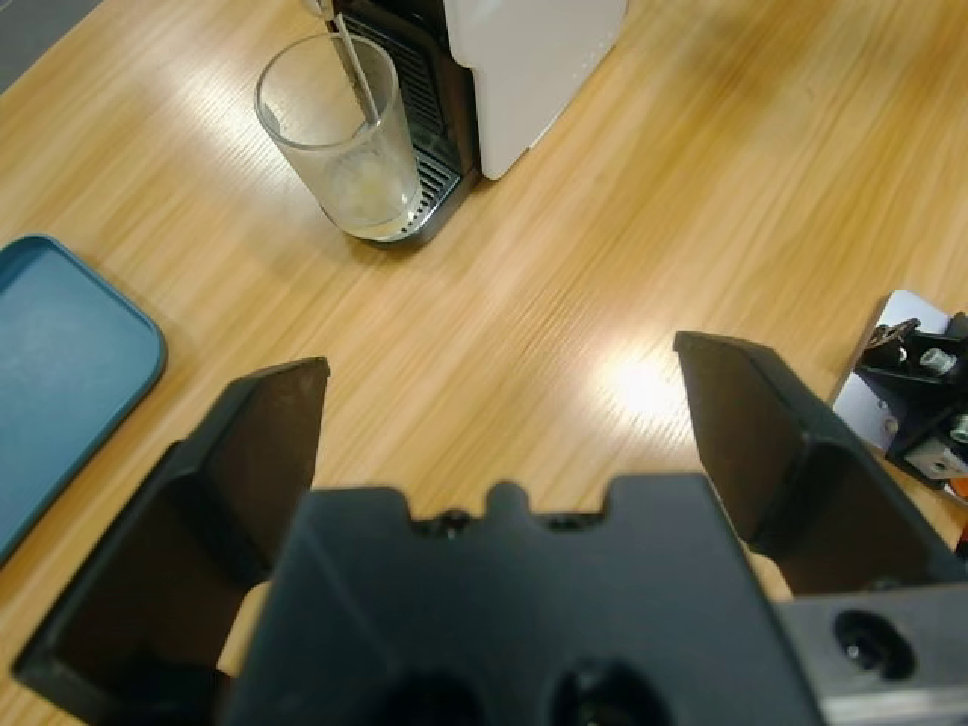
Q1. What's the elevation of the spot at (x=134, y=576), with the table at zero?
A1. Its height is 9 inches.

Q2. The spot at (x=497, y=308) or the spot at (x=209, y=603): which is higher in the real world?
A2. The spot at (x=209, y=603) is higher.

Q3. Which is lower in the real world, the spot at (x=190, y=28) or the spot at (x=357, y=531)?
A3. It's the spot at (x=190, y=28).

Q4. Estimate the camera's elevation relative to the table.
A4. It's 11 inches up.

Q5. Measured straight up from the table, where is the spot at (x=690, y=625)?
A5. It's 10 inches up.

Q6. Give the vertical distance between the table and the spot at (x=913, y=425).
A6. Its height is 1 inch.

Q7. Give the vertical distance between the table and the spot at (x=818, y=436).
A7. It's 9 inches up.

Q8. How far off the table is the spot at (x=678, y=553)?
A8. It's 9 inches up.

